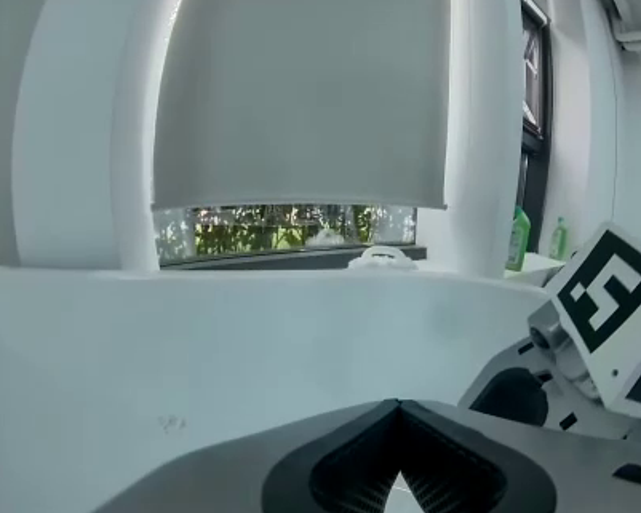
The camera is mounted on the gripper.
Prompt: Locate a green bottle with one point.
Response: [520, 240]

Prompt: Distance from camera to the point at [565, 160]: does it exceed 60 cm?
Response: yes

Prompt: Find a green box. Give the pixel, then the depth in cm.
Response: can't see any green box

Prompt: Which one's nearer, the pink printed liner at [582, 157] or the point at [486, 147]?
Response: no pink printed liner visible

